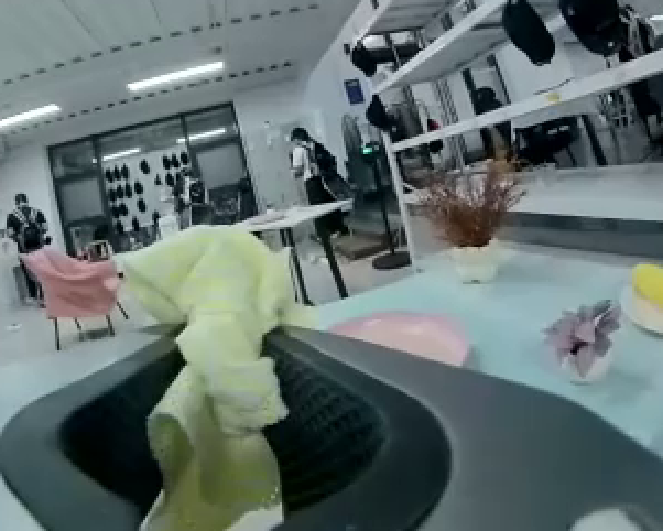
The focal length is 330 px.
Prompt: I want to know how far the surface at x=302, y=12 is from the camera. (Unit: m)
Response: 3.08 meters

Prompt: I want to know how far the surface at x=1, y=234 is from the camera. (Unit: m)
Response: 3.44 meters

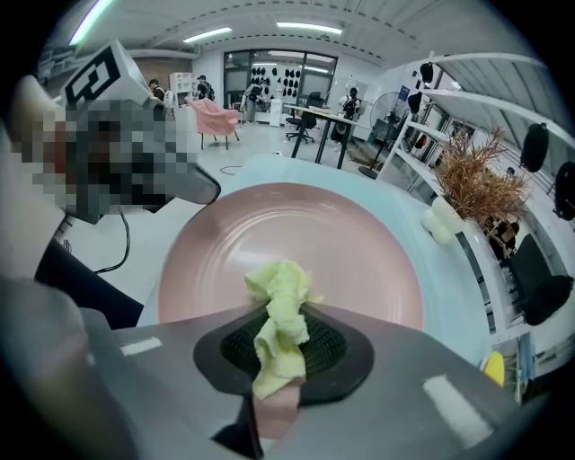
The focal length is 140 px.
Prompt: I want to know how far the plate seen at x=296, y=237 is from the camera. (Unit: m)
Response: 0.16 meters

Prompt: I want to know how far the surface at x=372, y=119 is from the camera. (Unit: m)
Response: 2.70 meters

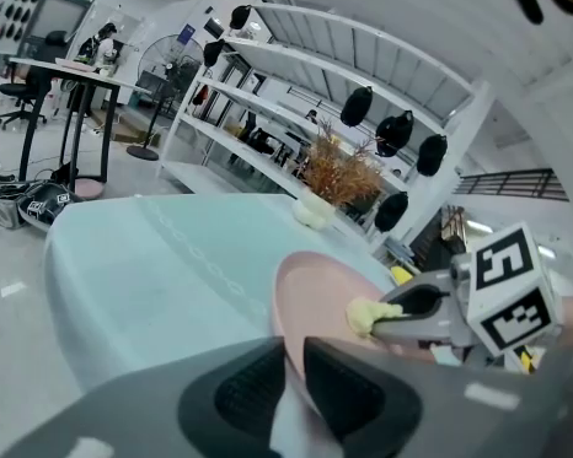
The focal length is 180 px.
Prompt: I want to know how far the pink plate seen at x=317, y=295 is from the camera. (Unit: m)
Response: 0.21 meters

Prompt: I want to know how far the surface at x=406, y=224 is from the camera. (Unit: m)
Response: 1.41 meters

